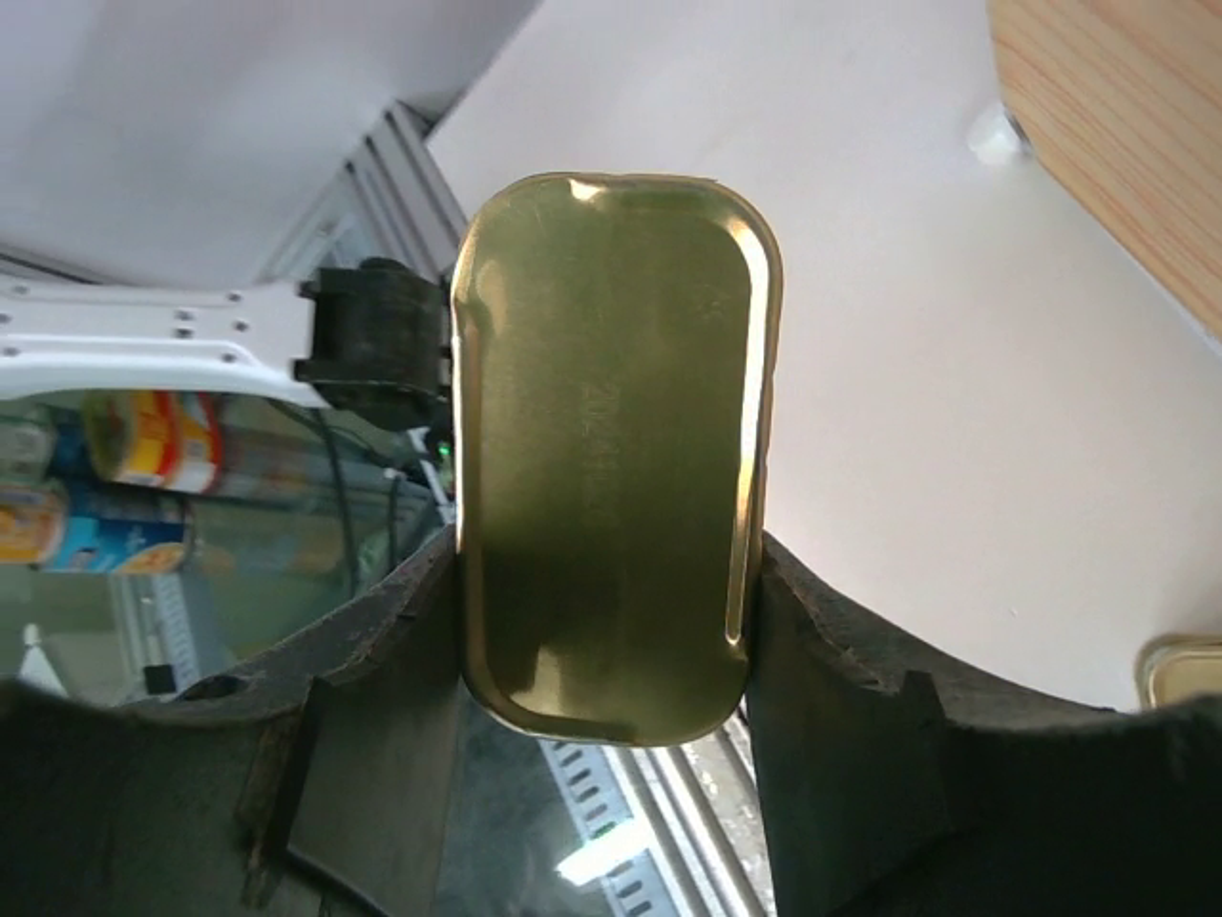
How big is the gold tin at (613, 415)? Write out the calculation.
Actual size ~ 9.2 cm
Edge pixels: (605, 739), (619, 178)
Size in pixels = sqrt((619 - 605)**2 + (739 - 178)**2) = 561 px
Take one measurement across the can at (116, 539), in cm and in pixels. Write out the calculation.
Actual size ~ 8.1 cm
Edge pixels: (115, 574), (118, 486)
Size in pixels = sqrt((118 - 115)**2 + (574 - 486)**2) = 88 px
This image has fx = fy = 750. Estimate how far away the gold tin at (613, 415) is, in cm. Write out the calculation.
Depth = focal length * actual size / size in pixels = 750 * 9.2 / 561 = 12.3 cm
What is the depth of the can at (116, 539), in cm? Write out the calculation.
Depth = focal length * actual size / size in pixels = 750 * 8.1 / 88 = 69.0 cm
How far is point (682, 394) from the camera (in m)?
0.115
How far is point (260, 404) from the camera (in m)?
0.757
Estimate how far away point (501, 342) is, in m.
0.116
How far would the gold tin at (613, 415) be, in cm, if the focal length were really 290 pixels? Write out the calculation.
Depth = focal length * actual size / size in pixels = 290 * 9.2 / 561 = 4.8 cm
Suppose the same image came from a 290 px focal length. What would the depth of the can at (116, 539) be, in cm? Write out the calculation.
Depth = focal length * actual size / size in pixels = 290 * 8.1 / 88 = 26.7 cm
